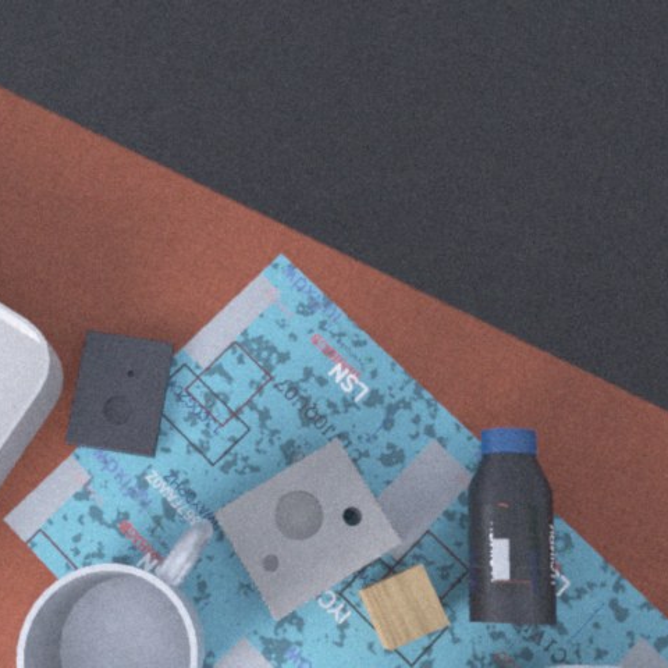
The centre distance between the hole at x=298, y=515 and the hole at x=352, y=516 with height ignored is 29mm.
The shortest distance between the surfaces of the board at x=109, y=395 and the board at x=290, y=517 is 47mm.
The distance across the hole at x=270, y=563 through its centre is 9mm.
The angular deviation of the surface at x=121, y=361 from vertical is 90°.
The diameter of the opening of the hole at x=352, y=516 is 11mm.
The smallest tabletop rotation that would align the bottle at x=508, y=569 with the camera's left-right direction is 89°.
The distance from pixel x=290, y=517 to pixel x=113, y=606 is 109mm.
